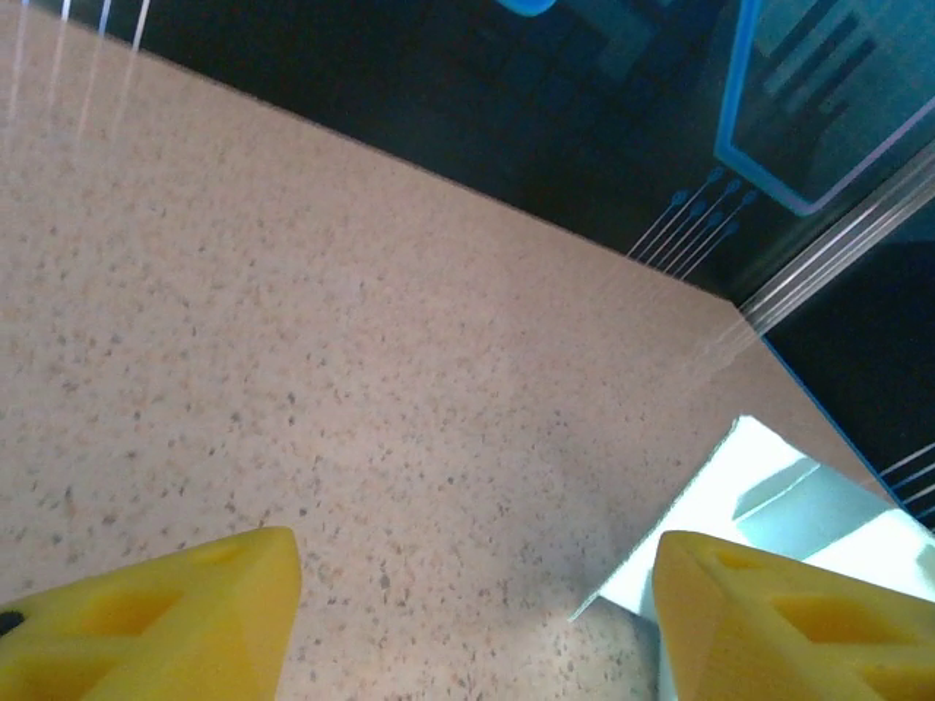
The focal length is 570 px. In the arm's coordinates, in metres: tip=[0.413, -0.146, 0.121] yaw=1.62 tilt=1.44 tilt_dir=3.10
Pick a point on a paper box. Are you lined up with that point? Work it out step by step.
Paper box: pixel (782, 489)
Where the gripper would land if it went straight down: below the image
Gap right in the image ≈ 0.156 m
Gap up in the image ≈ 0.095 m
Image right, in the arm's axes = (cos(yaw), sin(yaw)) = (cos(1.62), sin(1.62)) = (-0.049, 0.999)
Image up, in the arm's axes = (-sin(yaw), cos(yaw)) = (-0.999, -0.049)
Move = gap right * image right + gap up * image up = 0.156 * (-0.049, 0.999) + 0.095 * (-0.999, -0.049) = (-0.103, 0.151) m
New position = tip + move = (0.413, -0.146) + (-0.103, 0.151) = (0.310, 0.005) m
Length of the move = sqrt((-0.103)^2 + 0.151^2) = 0.183 m
Lined up (within 0.02 m)? 0.183 >= 0.02, so no
